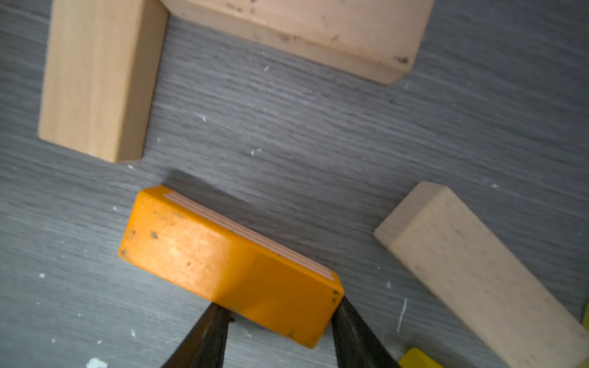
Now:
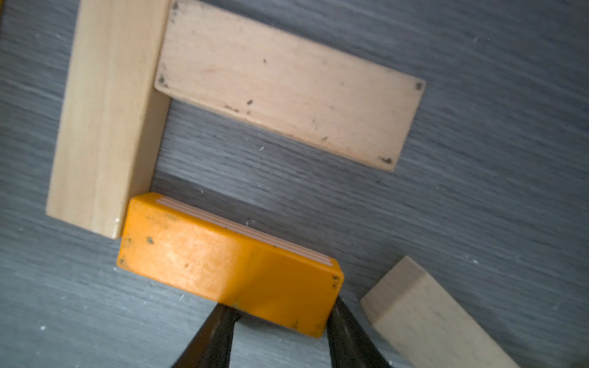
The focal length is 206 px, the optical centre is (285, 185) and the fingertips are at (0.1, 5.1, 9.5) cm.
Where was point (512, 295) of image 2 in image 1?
[534, 221]
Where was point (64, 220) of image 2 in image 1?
[59, 143]
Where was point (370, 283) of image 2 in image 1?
[384, 213]
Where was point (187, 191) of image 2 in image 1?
[188, 120]
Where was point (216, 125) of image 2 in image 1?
[217, 44]
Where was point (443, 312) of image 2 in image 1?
[464, 229]
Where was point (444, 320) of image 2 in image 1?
[465, 237]
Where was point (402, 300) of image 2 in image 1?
[420, 217]
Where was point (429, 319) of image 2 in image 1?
[450, 238]
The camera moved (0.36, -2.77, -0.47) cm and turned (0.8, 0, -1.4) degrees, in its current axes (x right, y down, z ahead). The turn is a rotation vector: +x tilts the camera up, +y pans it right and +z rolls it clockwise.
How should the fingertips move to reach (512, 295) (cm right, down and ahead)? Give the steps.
Match in image 1: (534, 221)
Lens distortion: small
Without the rotation = (534, 221) rotated by (-0.8, 0, 1.4) degrees = (534, 230)
Parallax in y = 230 - 295 = -65 px
Pixels from centre = 230 - 185 = 45 px
Depth = (focal length × move down - pixels from centre × move ahead) / parallax = (206 × (-2.77) - 45 × (-0.47)) / (-65) = (-570.62 - (-21.15)) / (-65) = -549.47 / (-65) = 8.5 cm
Right of the camera ≈ 9.4 cm
Down from the camera ≈ 4.2 cm
From the fingertips = (right, down, depth) - fingertips = (9.4, 4.2, 8.5) - (0.1, 5.1, 9.5) = (9.3, -0.9, -1.0) cm
Would the fingertips close on that exact spot? no
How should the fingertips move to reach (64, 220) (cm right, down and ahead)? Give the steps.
Match in image 1: (59, 143)
Lens distortion: small
Without the rotation = (59, 143) rotated by (-0.8, 0, 1.4) degrees = (61, 141)
Parallax in y = 141 - 220 = -79 px
Pixels from centre = 141 - 185 = -44 px
Depth = (focal length × move down - pixels from centre × move ahead) / parallax = (206 × (-2.77) - (-44) × (-0.47)) / (-79) = (-570.62 - 20.68) / (-79) = -591.3 / (-79) = 7.5 cm
Right of the camera = (x - centre x) × depth / focal length = (64 - 285) × 7.5 / 206 = -8.0 cm
Down from the camera = (y - centre y) × depth / focal length = (220 - 185) × 7.5 / 206 = 1.3 cm
From the fingertips = (right, down, depth) - fingertips = (-8.0, 1.3, 7.5) - (0.1, 5.1, 9.5) = (-8.1, -3.8, -2.0) cm
Would the fingertips close on that exact spot? no
